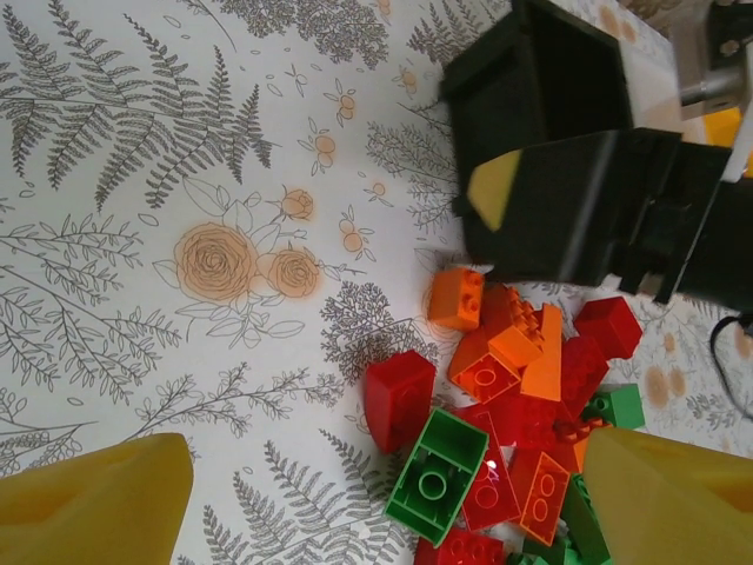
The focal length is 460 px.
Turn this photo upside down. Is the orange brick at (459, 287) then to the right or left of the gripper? Left
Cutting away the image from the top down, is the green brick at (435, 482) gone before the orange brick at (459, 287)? No
